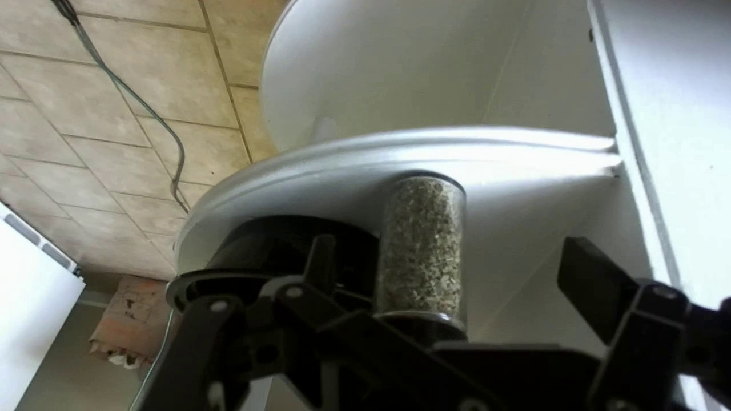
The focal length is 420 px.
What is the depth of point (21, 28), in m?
0.986
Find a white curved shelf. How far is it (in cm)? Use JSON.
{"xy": [531, 150], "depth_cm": 19.9}
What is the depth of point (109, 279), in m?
2.517
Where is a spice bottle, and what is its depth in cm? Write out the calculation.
Pixel: (422, 246)
Edge pixels: (377, 261), (462, 260)
Apparent span = √((462 - 377)² + (261 - 260)²) = 85 px
Actual span ≈ 3.9 cm
Distance = focal length · actual span / apparent span = 420 · 3.9 / 85 = 19.3 cm
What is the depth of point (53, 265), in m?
2.170
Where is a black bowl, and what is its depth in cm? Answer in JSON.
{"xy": [268, 246], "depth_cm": 23.8}
